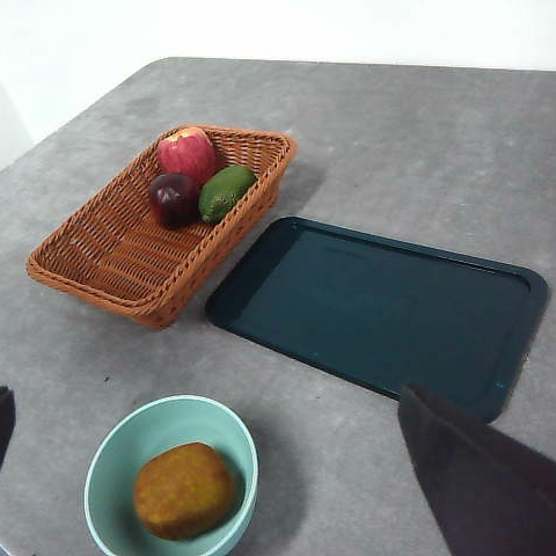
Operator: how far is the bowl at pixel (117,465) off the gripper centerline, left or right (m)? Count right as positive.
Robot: -0.064
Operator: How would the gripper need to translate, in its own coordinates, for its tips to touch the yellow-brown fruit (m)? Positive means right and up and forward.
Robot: [-0.013, -0.184, 0.167]
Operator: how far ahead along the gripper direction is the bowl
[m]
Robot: 0.197
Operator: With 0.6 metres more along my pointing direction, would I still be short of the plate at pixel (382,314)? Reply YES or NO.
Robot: NO.
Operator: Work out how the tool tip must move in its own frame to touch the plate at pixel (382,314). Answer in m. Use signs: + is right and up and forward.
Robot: [0.154, -0.124, 0.309]
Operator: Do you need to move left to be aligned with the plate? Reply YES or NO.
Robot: NO.
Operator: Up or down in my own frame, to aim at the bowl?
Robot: down
